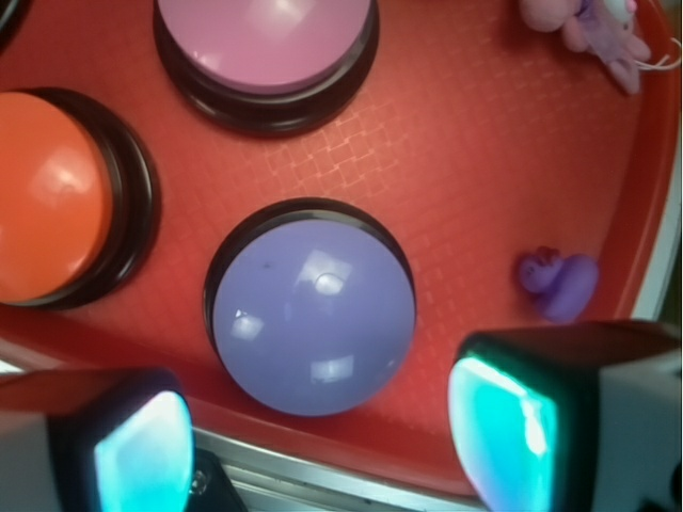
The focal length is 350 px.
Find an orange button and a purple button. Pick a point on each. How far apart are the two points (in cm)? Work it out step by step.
Orange button: pixel (56, 187), depth ≈ 10.8 cm
Purple button: pixel (259, 47), depth ≈ 11.3 cm
Gap in the image plane ≈ 8.0 cm
Depth gap = 11.3 - 10.8 = 0.5 cm
Distance = √(gap in the image plane² + depth gap²) = √(8.0² + 0.5²) = 8.0 cm
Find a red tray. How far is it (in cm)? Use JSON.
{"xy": [492, 144], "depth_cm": 15.8}
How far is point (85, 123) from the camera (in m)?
0.113
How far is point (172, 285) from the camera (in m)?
0.148
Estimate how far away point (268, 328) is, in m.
0.117
